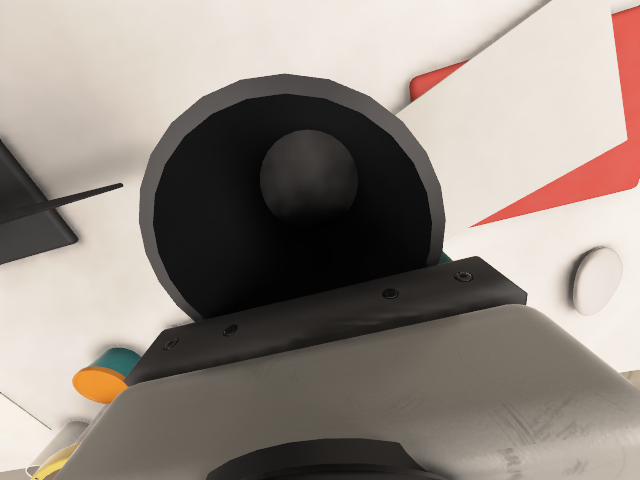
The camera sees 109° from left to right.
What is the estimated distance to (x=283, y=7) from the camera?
259 mm

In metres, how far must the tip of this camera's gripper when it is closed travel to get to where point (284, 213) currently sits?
0.037

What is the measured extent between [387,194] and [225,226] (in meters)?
0.084

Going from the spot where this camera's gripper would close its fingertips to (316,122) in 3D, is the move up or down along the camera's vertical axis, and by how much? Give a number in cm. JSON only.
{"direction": "up", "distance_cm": 5.1}

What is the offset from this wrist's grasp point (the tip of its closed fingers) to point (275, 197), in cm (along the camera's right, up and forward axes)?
(-3.8, 2.8, 0.6)

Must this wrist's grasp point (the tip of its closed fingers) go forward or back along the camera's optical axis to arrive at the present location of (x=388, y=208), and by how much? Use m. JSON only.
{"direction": "back", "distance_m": 0.074}

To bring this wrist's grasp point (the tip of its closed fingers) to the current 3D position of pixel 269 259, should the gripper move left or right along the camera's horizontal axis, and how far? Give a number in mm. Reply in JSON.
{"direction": "left", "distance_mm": 32}

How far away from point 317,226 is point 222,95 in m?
0.150

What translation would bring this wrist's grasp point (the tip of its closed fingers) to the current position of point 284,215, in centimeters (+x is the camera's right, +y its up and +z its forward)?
(-3.1, 1.4, 1.3)

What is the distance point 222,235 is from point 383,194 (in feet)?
0.275

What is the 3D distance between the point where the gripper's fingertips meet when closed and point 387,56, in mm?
247

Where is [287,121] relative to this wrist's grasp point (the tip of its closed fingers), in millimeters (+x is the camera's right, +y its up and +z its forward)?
(-16, 49, -76)

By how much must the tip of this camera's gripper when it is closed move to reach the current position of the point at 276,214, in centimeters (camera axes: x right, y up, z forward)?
(-3.8, 1.5, 1.2)

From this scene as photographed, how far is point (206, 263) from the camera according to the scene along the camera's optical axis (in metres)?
0.097

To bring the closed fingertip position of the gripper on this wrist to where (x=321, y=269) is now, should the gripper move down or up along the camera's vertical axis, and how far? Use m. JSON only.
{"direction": "down", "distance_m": 0.025}

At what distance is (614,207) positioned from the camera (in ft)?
1.173

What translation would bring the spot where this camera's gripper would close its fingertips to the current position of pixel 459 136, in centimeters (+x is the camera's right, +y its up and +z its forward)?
(17.8, 12.6, 11.0)

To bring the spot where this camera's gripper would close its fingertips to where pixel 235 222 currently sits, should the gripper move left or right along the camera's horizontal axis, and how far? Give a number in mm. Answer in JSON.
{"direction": "left", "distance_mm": 49}

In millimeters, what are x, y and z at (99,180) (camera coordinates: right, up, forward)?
(-325, 88, 339)

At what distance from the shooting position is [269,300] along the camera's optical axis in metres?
0.112
